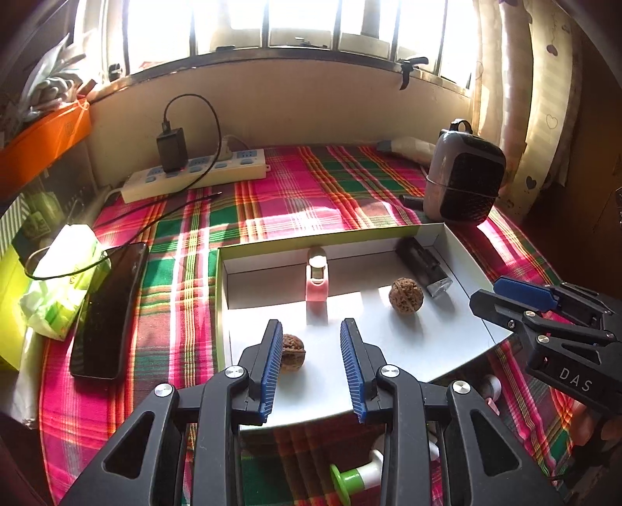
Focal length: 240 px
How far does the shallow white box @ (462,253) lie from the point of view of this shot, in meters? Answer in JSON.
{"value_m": 0.217}
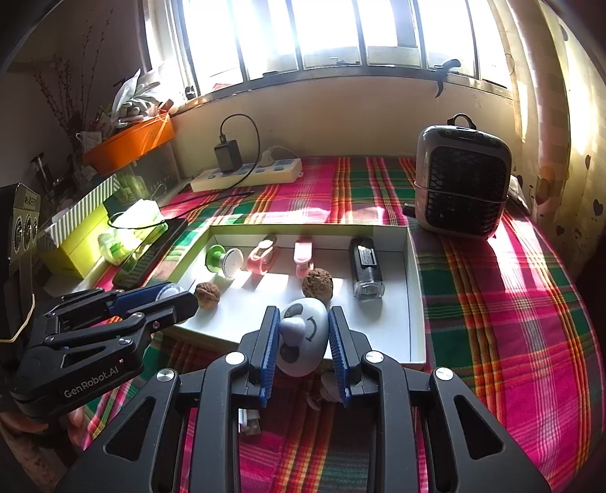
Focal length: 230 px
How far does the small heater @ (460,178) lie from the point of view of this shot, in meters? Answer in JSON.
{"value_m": 0.195}
